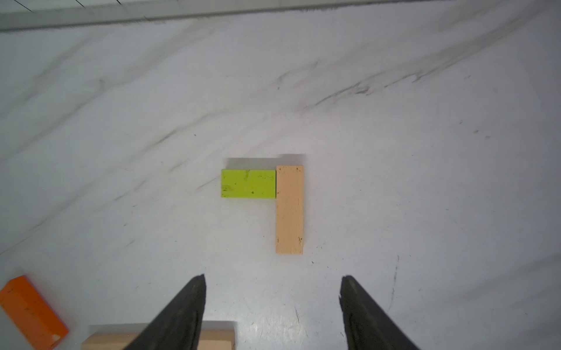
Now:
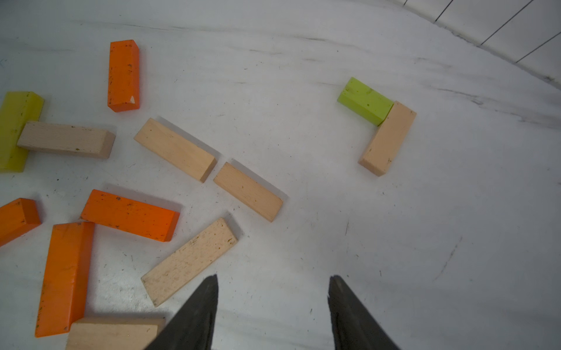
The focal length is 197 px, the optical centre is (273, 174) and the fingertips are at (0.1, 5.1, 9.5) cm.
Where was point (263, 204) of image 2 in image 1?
out of view
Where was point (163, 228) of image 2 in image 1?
out of view
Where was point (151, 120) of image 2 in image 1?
out of view
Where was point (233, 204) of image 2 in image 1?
out of view
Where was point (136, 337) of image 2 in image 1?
out of view
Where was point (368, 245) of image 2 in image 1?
[321, 318]
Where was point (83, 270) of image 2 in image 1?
out of view
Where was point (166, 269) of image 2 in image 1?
out of view
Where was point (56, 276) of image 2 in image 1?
out of view
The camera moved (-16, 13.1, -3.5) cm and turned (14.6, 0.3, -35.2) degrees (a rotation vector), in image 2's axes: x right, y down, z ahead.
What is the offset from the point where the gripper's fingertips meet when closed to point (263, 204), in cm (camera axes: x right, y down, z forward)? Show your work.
Match in image 1: out of view, so can't triangulate
Depth by eye ≈ 20.4 cm
Right of the camera ≈ -1.0 cm
Down from the camera ≈ 2.9 cm
Offset = (right, down, depth) − fingertips = (-1.0, 2.9, 20.4) − (0.1, 5.1, 9.5) = (-1.1, -2.2, 10.9) cm
Between the fingers? no
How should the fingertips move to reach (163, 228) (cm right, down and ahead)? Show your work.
Match in image 1: out of view, so can't triangulate
Depth by eye ≈ 19.4 cm
Right of the camera ≈ -10.8 cm
Down from the camera ≈ 4.9 cm
Offset = (right, down, depth) − fingertips = (-10.8, 4.9, 19.4) − (0.1, 5.1, 9.5) = (-10.9, -0.2, 9.9) cm
Between the fingers? no
